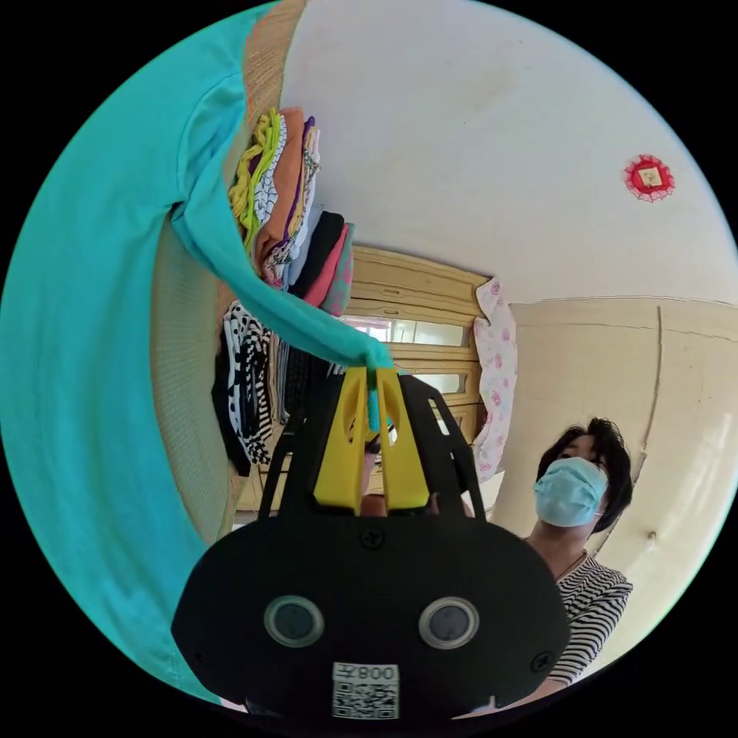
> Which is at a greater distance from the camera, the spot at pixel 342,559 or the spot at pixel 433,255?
The spot at pixel 433,255 lies farther out.
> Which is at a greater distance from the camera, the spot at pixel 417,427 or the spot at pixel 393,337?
The spot at pixel 393,337 lies farther out.
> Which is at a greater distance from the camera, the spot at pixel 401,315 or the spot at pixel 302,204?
The spot at pixel 401,315 lies farther out.
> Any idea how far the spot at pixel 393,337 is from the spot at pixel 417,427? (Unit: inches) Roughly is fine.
Estimated: 60 inches.
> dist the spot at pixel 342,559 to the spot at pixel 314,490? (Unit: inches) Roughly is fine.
I get 1 inch.
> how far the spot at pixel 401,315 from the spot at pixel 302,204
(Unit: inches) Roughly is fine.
47 inches or so.
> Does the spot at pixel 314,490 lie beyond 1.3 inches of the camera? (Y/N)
Y
